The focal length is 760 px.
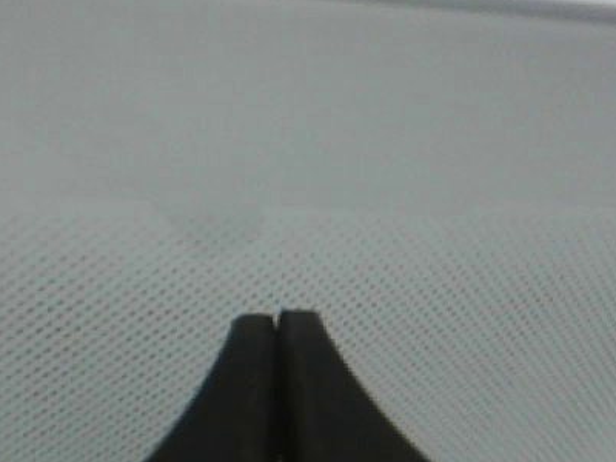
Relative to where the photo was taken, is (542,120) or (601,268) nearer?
(542,120)

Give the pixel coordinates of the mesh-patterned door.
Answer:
(250, 122)

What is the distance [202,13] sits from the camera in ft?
0.491

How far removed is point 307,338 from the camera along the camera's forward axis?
0.107m

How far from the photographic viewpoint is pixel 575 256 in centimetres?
20.6

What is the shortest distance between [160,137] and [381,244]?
61 mm

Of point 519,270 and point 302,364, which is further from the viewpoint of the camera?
point 519,270

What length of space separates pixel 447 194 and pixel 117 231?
7.9 cm

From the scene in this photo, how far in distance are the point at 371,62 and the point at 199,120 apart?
0.040 meters

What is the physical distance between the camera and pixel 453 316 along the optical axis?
8.07 inches

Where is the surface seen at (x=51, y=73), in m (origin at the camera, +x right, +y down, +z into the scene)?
(-0.051, -0.031, 0.148)

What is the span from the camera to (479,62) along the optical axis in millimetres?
171

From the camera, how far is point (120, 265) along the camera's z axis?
0.173 meters

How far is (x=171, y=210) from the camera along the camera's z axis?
169 millimetres

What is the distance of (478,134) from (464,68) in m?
0.017

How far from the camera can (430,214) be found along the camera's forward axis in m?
0.188

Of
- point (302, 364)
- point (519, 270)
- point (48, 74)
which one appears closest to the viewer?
point (302, 364)

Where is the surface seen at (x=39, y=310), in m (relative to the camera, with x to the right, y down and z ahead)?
(-0.061, 0.018, 0.172)
